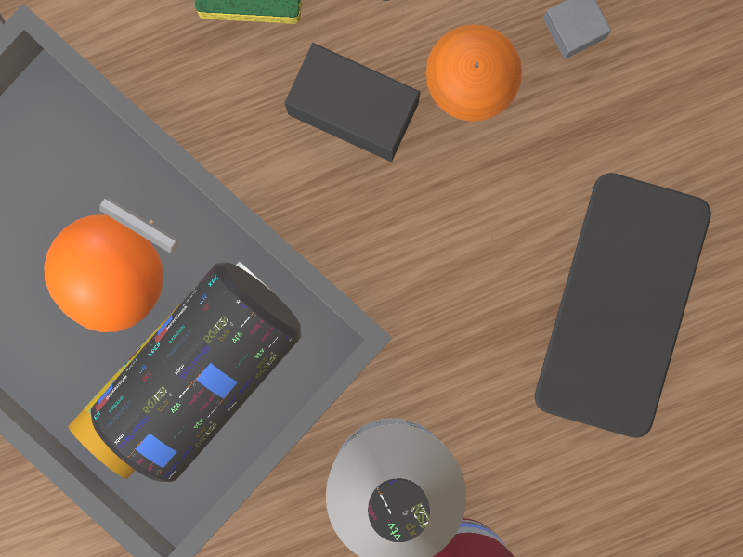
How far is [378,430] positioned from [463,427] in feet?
0.644

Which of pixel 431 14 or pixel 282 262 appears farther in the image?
pixel 431 14

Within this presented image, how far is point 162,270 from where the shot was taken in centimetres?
122.7

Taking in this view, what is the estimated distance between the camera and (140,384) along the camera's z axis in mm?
1144

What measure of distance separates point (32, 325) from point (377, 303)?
22.0 cm

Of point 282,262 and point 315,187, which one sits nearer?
point 282,262

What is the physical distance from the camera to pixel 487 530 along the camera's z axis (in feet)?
3.922

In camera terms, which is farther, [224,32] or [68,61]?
[224,32]

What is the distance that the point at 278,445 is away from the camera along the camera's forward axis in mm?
1184

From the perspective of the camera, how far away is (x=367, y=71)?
1209mm

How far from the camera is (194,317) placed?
3.735ft

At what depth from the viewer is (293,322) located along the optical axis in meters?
1.160

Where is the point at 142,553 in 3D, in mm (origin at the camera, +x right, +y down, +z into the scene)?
(-136, 164, 1181)

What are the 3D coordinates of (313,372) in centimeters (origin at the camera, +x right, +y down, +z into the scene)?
(-3.7, 6.0, 125.8)

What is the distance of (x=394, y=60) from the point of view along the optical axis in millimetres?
1270

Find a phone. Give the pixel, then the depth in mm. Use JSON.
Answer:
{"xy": [622, 304], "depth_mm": 1254}

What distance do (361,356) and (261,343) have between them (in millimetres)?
77

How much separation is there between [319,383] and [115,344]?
0.131 metres
